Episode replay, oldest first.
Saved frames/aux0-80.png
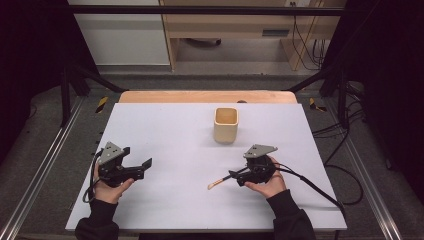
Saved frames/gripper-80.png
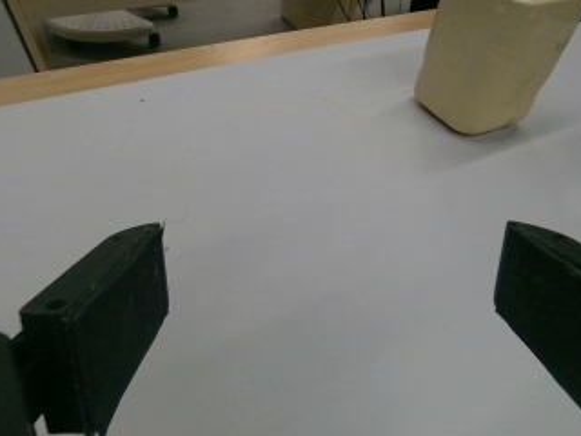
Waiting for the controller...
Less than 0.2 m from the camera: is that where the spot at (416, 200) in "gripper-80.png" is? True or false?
False.
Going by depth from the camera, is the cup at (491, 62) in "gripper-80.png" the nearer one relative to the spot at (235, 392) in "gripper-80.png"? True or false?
False.
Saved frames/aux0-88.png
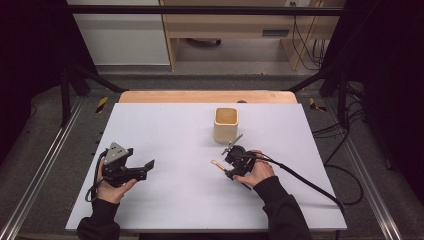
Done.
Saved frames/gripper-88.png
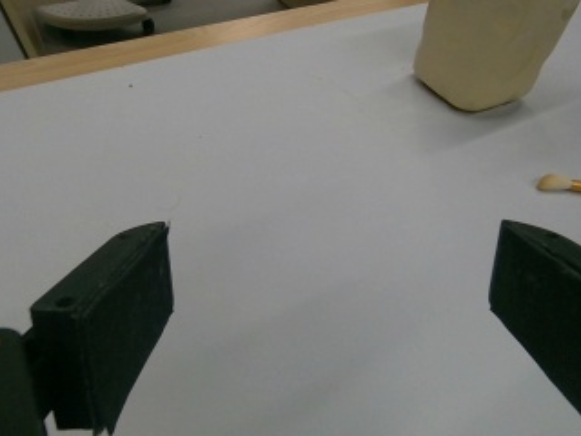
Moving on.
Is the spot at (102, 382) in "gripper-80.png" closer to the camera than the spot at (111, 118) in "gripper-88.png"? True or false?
True.
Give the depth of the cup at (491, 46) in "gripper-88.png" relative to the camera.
Approximately 0.273 m.
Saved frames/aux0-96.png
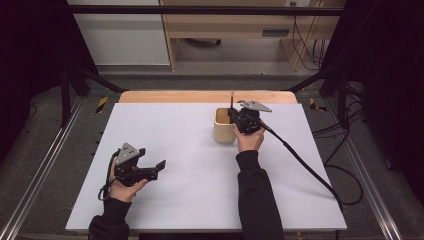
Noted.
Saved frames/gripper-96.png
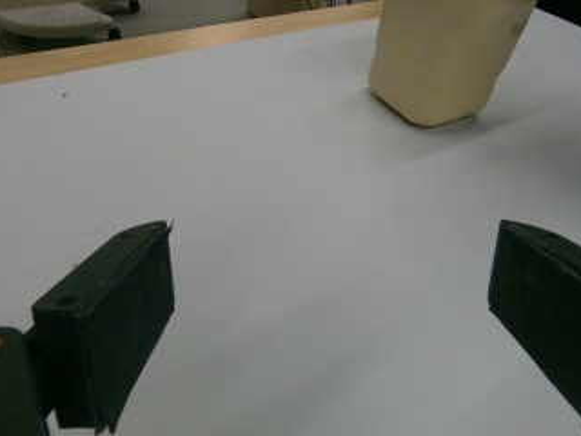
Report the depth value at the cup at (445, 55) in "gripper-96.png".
Approximately 0.261 m.
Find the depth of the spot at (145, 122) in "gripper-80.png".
Approximately 0.325 m.
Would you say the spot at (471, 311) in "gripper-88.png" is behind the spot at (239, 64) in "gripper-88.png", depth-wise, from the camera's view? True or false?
False.
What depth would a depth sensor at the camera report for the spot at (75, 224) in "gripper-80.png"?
Approximately 0.247 m.
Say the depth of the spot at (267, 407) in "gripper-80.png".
Approximately 0.177 m.
